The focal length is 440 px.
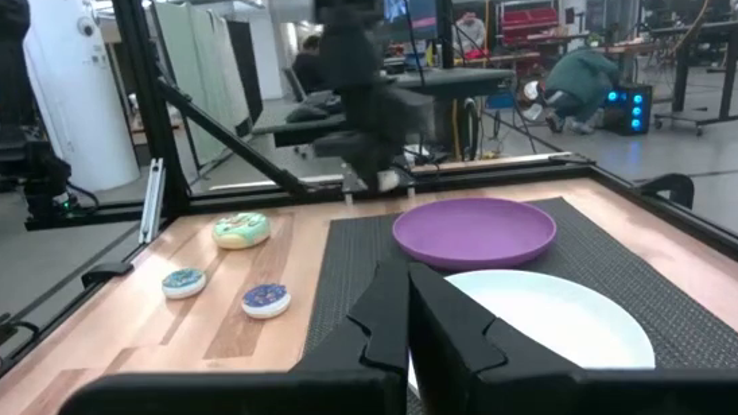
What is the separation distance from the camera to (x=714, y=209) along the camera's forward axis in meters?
2.281

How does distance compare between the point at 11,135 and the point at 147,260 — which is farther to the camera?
the point at 11,135

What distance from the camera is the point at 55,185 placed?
2.498ft

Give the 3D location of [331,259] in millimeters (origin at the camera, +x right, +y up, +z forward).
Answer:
(-47, -66, 553)

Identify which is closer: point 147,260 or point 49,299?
point 147,260

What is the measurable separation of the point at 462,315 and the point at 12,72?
87.1 centimetres

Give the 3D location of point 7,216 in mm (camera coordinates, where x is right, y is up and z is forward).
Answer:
(-3118, -77, 3681)

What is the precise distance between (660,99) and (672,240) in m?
4.074

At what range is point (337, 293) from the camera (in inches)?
18.66

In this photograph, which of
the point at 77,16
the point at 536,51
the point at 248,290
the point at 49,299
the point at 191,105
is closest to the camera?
the point at 248,290

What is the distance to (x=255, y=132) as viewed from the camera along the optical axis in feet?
3.958

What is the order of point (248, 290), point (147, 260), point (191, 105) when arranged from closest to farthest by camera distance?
point (248, 290) → point (147, 260) → point (191, 105)

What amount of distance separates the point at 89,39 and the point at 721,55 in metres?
5.048

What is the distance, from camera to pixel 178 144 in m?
0.742

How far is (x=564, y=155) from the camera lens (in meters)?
0.817

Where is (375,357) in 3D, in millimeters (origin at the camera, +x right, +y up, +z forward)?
(1, -21, 61)

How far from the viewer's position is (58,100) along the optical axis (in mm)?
3249

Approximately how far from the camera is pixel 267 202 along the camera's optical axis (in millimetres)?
768

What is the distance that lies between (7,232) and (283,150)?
3280mm

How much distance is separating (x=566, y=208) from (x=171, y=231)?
0.612m

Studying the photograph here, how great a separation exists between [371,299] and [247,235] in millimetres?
550

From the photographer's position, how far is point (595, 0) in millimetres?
3708
